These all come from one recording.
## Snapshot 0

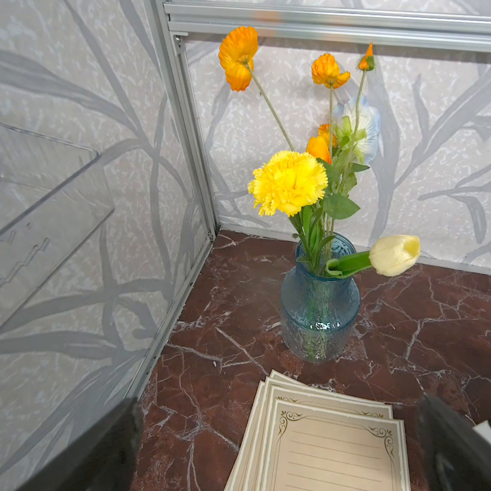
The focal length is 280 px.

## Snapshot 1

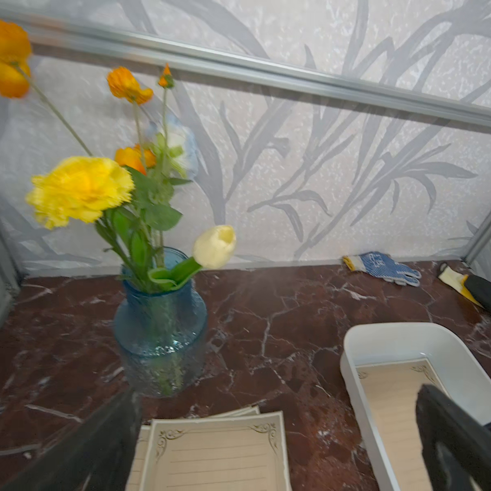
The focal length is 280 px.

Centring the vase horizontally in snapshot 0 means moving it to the left.
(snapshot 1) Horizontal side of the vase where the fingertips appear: right
